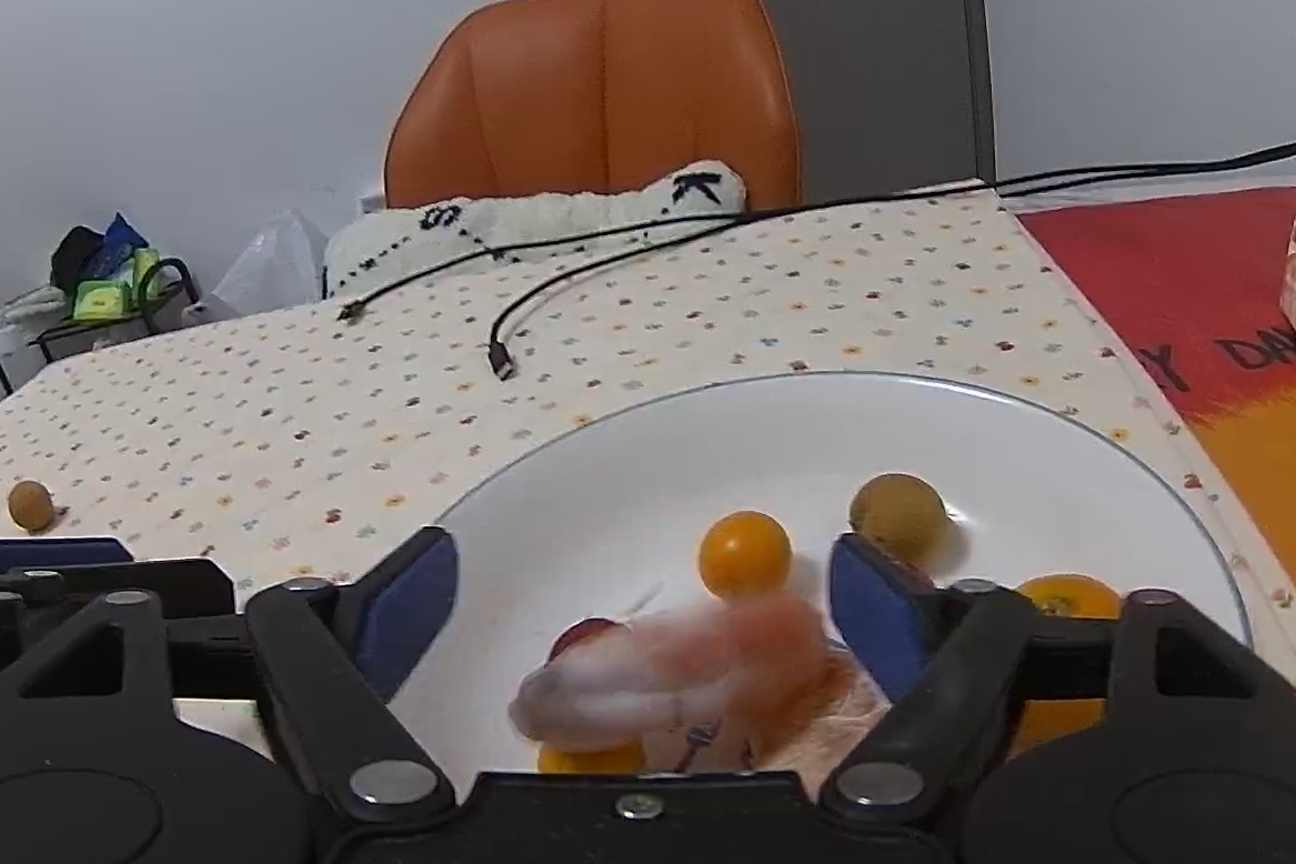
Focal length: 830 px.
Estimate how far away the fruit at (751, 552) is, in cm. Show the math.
Physical span ≈ 2.5 cm
Edge pixels: (698, 560), (791, 547)
Span in pixels = √((791 − 698)² + (560 − 547)²) = 94 px
Depth = focal length × physical span / span in pixels = 830 × 2.5 / 94 = 22.1 cm
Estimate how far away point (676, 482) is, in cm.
24.9
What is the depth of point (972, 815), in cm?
5.0
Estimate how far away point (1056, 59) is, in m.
1.249
